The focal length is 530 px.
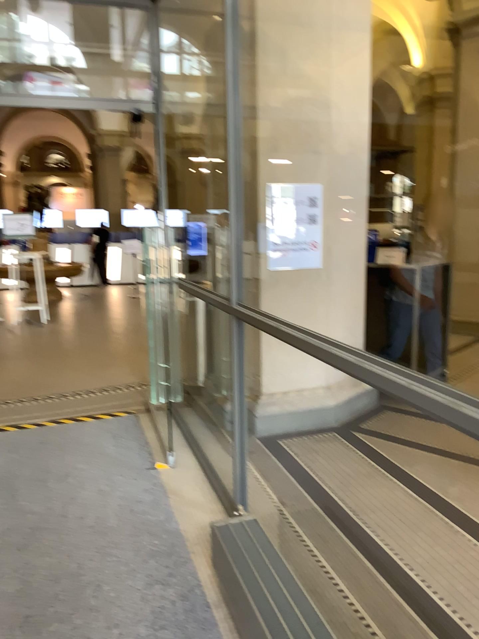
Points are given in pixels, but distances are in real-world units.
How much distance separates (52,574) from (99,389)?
102 inches

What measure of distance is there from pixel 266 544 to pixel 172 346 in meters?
1.71

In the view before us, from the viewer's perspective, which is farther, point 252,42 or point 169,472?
point 252,42

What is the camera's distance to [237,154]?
3713 mm

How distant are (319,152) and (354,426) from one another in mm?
2069

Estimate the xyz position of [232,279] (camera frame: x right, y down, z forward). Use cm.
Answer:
(-4, -19, 260)

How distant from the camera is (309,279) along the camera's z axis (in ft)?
13.0

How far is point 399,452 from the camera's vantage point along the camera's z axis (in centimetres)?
358

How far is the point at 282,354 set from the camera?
13.1 ft

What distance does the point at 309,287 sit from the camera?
3.98m

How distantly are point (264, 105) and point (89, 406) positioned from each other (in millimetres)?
2813

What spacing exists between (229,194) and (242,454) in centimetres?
169

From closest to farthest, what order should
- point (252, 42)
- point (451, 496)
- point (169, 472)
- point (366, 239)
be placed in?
point (451, 496)
point (169, 472)
point (252, 42)
point (366, 239)

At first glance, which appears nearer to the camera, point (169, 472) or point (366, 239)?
point (169, 472)

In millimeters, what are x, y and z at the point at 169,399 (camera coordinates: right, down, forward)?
(-469, 541, 3512)

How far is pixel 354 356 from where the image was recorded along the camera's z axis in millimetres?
1461

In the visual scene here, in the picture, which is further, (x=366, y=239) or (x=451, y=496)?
(x=366, y=239)

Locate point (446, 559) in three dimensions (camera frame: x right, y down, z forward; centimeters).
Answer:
(95, 111, 245)

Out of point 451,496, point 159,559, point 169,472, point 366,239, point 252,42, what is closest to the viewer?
point 159,559

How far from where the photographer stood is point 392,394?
127 centimetres

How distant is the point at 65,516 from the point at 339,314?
2486mm

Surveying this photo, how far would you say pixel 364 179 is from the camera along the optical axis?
172 inches

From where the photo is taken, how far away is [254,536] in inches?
81.4
